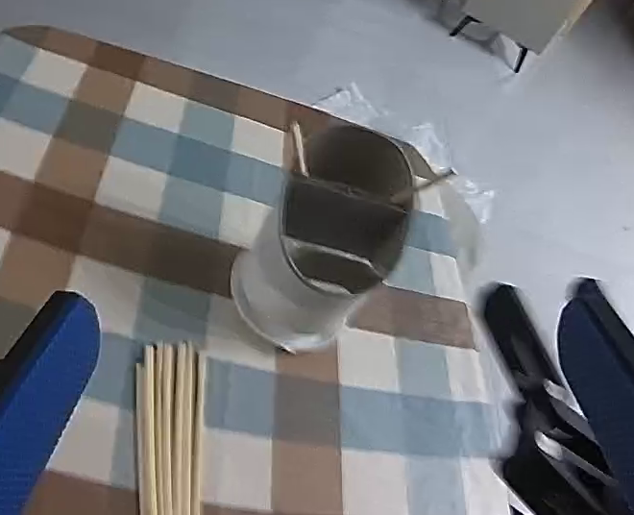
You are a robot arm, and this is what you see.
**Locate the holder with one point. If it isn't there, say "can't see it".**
(328, 247)

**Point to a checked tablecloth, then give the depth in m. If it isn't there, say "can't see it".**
(97, 180), 0.539 m

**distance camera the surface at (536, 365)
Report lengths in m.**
0.199

